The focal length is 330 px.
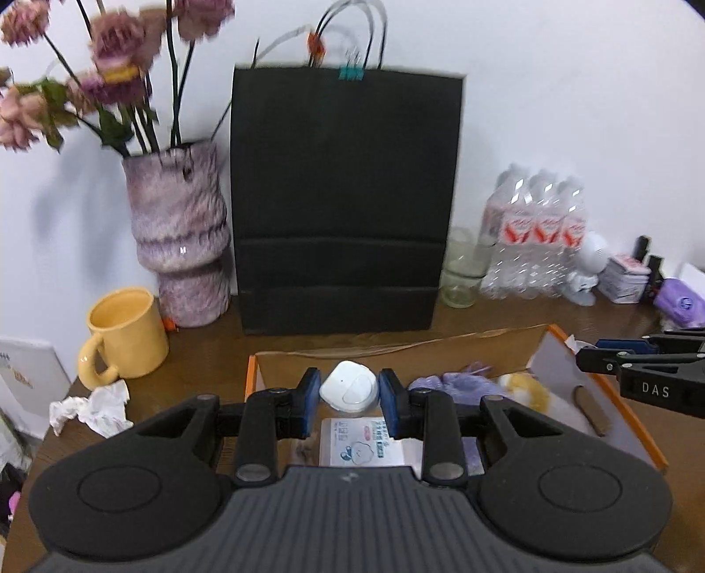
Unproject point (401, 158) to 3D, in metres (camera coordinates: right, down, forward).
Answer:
(0.055, -0.151, 0.338)

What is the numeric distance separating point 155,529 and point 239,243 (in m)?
0.357

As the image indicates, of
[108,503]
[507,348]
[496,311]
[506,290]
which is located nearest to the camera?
[108,503]

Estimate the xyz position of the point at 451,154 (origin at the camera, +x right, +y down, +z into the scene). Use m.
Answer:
(0.113, -0.158, 0.333)

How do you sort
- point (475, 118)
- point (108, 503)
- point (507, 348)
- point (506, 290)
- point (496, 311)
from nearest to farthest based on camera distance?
1. point (108, 503)
2. point (507, 348)
3. point (475, 118)
4. point (496, 311)
5. point (506, 290)

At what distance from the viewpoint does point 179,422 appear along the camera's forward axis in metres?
0.082

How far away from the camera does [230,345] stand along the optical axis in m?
0.400

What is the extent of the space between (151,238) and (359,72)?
0.303m

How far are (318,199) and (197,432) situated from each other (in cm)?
31.7

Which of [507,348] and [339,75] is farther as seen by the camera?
[507,348]

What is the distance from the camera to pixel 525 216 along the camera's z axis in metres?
0.450

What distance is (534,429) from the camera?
7.6cm

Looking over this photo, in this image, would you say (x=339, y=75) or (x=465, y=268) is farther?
(x=465, y=268)

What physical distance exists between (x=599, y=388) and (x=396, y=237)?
28.7 cm

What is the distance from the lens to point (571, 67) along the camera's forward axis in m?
0.363

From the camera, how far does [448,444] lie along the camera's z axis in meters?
0.070

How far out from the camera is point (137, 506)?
4.1cm

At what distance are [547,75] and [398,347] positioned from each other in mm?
495

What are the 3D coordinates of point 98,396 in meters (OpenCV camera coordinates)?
(-0.278, 0.112, 0.271)

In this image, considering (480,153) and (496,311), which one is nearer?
(480,153)

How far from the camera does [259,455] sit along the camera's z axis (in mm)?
66

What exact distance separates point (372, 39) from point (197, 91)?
25.2 centimetres

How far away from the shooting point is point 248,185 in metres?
0.337
